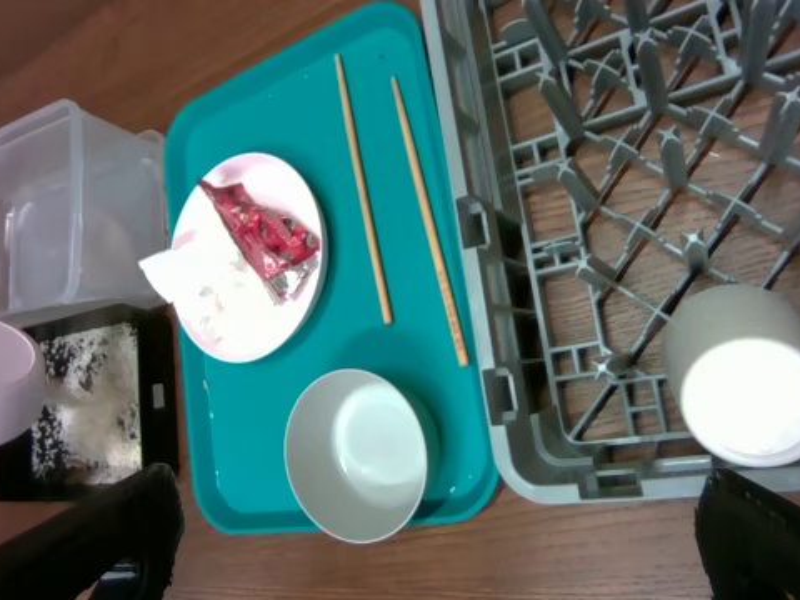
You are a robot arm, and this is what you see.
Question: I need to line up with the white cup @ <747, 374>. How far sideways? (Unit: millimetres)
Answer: 118 millimetres right

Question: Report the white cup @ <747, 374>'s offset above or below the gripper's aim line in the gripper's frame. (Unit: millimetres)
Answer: 40 millimetres down

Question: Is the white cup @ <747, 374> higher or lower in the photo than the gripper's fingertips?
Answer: higher

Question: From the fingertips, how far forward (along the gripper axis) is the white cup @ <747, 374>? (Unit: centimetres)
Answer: about 10.4 centimetres

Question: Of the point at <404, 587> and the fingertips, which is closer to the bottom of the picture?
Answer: the point at <404, 587>

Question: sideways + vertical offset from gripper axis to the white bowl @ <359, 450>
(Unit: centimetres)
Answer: 6.3 centimetres left, then 21.5 centimetres down

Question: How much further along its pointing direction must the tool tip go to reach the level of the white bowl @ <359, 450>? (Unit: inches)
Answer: about 10.4 inches

